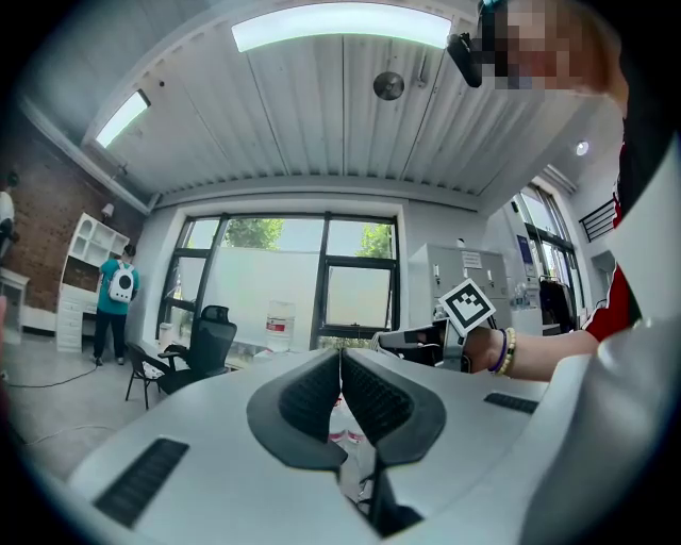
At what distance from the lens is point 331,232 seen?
7.807 ft

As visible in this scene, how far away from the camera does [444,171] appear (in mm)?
1789

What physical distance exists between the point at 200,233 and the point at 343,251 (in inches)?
110.42

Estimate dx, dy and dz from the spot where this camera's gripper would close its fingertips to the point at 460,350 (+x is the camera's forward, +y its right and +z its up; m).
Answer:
(0.074, 0.160, -0.060)

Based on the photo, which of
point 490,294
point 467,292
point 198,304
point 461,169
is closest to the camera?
point 467,292

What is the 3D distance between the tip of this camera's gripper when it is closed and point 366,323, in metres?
2.04

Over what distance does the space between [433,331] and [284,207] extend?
2553 mm

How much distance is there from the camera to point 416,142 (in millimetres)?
1466

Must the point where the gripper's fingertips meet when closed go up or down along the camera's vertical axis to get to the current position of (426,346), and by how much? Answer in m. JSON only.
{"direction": "down", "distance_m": 0.068}

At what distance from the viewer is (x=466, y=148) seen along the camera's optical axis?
1369 millimetres

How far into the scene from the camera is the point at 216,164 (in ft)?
5.77

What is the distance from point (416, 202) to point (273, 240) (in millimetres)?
2230

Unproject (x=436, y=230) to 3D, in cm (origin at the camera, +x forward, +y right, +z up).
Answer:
(202.2, 133.4, 56.8)

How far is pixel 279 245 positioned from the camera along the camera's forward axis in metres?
2.35

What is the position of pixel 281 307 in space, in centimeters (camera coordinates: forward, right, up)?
(137.9, -54.0, -32.7)

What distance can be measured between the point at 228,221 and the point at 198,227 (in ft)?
2.71

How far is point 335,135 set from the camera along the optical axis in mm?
1503

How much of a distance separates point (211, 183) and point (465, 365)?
3519 mm

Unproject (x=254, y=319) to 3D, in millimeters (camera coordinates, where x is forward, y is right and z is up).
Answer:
(2046, -1215, -688)

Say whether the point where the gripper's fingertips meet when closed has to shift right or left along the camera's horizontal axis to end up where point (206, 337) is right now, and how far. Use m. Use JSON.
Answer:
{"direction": "left", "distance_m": 1.489}

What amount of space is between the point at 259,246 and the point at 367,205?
176.1 cm

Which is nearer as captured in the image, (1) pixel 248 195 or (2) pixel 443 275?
(2) pixel 443 275

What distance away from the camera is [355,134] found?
4.843ft

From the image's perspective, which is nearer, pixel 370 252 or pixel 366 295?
pixel 366 295

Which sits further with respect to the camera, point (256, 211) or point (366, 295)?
point (256, 211)

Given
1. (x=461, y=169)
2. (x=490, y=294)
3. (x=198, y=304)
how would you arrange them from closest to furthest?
(x=490, y=294) < (x=461, y=169) < (x=198, y=304)

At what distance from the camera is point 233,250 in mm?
2300
